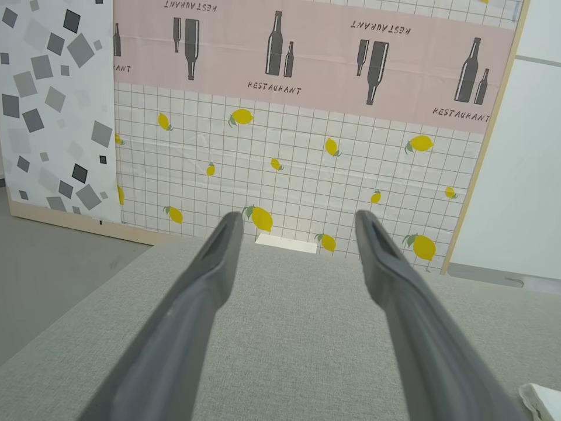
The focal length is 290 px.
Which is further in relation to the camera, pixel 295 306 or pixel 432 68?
pixel 432 68

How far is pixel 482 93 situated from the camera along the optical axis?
83.7 centimetres

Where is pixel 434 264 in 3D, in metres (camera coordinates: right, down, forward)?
(0.554, 0.194, 1.026)

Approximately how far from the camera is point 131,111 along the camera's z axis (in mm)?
1020

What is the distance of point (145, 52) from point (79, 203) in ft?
2.250

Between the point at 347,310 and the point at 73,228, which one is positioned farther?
the point at 73,228

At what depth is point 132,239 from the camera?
1.218 m

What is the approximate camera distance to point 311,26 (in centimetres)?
84.6

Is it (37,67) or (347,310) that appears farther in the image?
(37,67)

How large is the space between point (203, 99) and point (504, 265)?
1.373m

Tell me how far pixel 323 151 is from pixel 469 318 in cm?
67.9

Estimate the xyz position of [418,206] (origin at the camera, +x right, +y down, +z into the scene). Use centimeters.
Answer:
(47.3, -1.6, 97.3)

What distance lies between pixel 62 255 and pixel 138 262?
88.7 centimetres

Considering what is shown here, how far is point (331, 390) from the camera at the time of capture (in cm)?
28.2

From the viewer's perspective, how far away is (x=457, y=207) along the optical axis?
953mm

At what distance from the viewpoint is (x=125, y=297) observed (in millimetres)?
389

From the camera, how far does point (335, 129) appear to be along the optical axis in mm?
936

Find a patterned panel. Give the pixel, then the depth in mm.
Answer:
(293, 116), 941 mm
